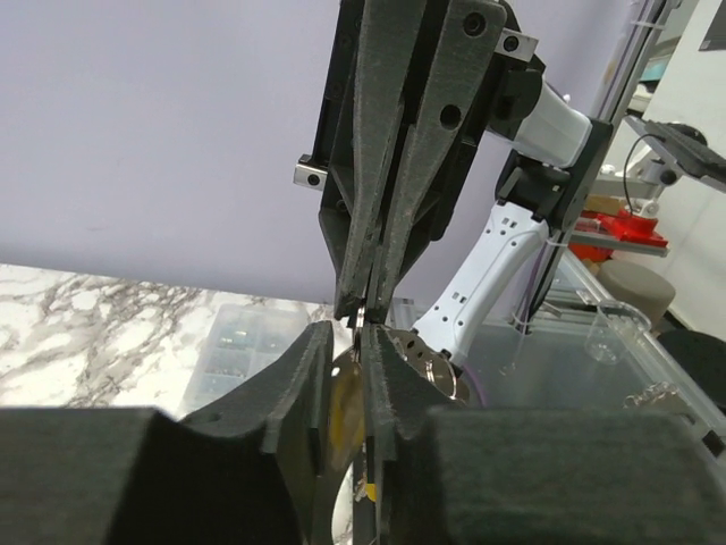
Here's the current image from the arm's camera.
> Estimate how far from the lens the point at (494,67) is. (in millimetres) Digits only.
185
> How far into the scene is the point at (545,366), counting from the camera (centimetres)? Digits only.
77.0
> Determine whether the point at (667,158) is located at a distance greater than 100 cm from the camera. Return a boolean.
False
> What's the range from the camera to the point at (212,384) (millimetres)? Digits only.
572
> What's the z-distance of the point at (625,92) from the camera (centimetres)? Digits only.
63.8
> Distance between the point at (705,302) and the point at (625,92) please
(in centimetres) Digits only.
254.5
